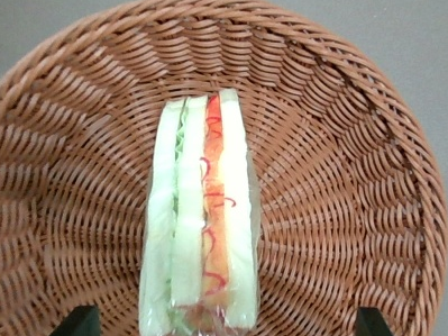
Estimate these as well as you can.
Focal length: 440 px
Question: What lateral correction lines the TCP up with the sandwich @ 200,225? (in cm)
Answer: 1.7 cm left

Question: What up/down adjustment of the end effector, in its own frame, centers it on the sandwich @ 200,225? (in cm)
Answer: 2.3 cm up

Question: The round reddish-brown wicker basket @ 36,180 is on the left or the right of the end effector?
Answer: Left

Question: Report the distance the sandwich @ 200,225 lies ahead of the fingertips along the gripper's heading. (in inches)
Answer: 1.6 in

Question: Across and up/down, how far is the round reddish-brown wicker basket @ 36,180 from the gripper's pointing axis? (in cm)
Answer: 13.2 cm left / 2.9 cm up

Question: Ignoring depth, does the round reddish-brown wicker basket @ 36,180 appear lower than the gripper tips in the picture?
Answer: No

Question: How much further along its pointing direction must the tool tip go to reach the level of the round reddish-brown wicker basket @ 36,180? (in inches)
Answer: 4.7 in

